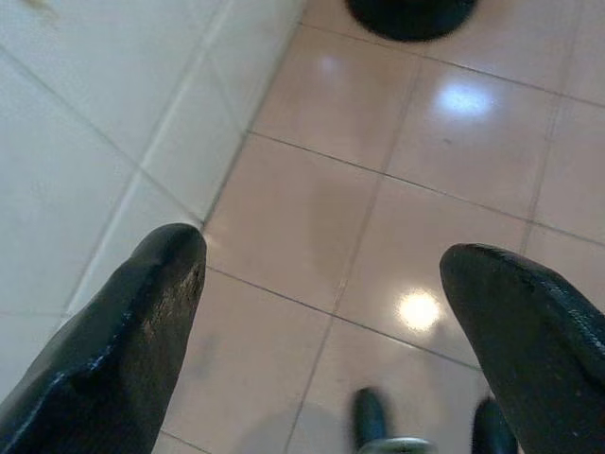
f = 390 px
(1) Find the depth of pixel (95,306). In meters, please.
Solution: 0.064 m
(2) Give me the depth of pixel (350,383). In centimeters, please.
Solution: 66.2 cm
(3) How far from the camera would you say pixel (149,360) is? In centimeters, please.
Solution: 6.7 cm
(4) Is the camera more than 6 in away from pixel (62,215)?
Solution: Yes
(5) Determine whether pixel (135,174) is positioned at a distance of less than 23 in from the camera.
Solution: Yes
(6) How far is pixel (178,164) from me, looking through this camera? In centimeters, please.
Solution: 54.6 cm
